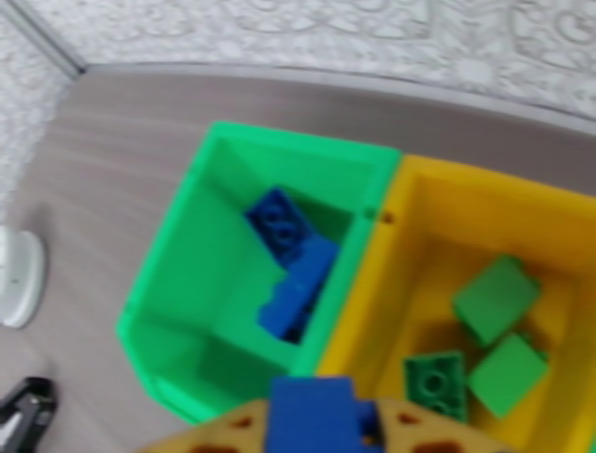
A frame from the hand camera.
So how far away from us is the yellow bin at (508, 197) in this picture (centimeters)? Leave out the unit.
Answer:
16.5
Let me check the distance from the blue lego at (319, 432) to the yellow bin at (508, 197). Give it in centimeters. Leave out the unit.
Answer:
13.9
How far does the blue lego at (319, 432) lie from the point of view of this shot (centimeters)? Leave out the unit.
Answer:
7.1
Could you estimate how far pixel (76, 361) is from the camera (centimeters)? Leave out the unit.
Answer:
32.5
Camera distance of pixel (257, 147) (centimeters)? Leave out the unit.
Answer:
23.3
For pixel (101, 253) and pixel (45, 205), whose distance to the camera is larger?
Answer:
pixel (45, 205)
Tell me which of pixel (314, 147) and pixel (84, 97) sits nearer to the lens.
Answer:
pixel (314, 147)
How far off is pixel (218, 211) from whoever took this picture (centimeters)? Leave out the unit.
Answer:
25.8
